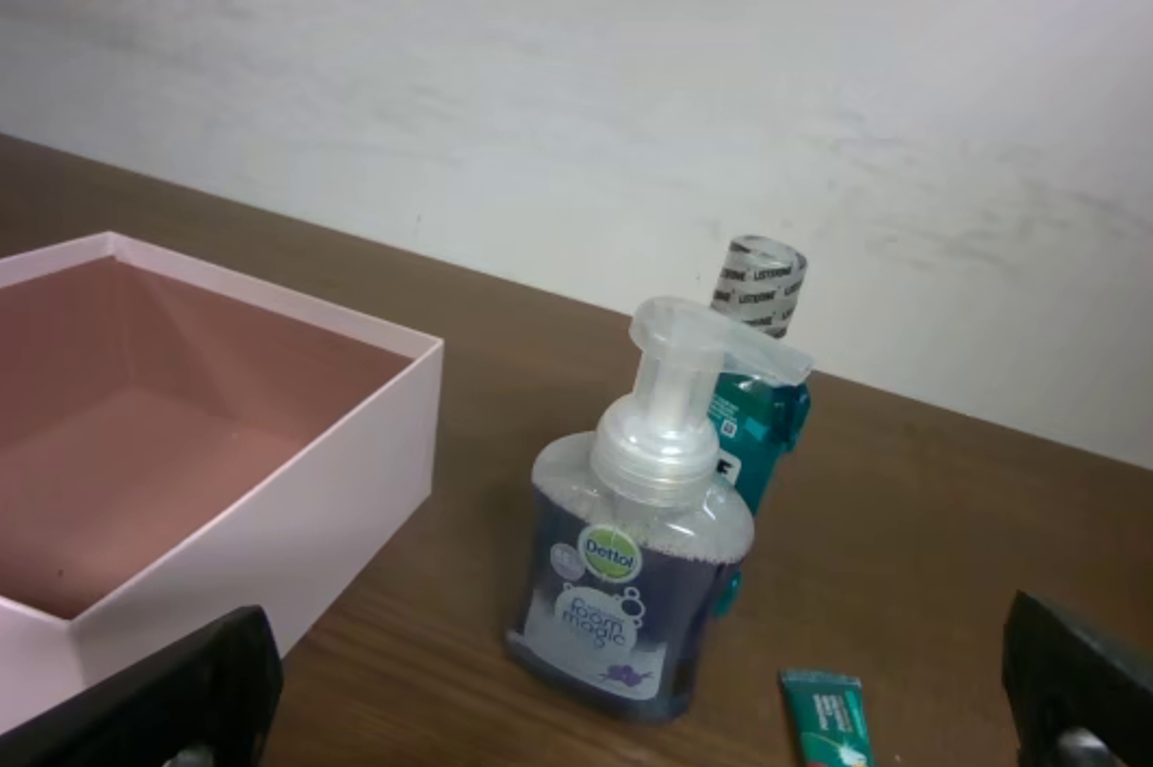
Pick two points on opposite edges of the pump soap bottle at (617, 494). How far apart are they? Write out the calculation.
Real span ≈ 8.0 cm
Edge pixels: (537, 463), (749, 545)
Span in pixels = √((749 - 537)² + (545 - 463)²) = 227 px
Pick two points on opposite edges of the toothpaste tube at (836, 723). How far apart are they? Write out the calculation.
Real span ≈ 2.7 cm
Edge pixels: (799, 729), (863, 719)
Span in pixels = √((863 - 799)² + (729 - 719)²) = 65 px
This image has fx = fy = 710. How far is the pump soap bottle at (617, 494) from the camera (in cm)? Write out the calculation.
Depth = focal length · real span / span in pixels = 710 · 8.0 / 227 = 25.0 cm
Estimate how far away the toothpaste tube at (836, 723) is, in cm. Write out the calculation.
Depth = focal length · real span / span in pixels = 710 · 2.7 / 65 = 29.5 cm
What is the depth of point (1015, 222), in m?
0.543
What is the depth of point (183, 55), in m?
0.645
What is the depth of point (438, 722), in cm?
26.3
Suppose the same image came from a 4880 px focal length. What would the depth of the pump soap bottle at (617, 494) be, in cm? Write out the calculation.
Depth = focal length · real span / span in pixels = 4880 · 8.0 / 227 = 172.0 cm
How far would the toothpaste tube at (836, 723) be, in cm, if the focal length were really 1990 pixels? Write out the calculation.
Depth = focal length · real span / span in pixels = 1990 · 2.7 / 65 = 82.7 cm
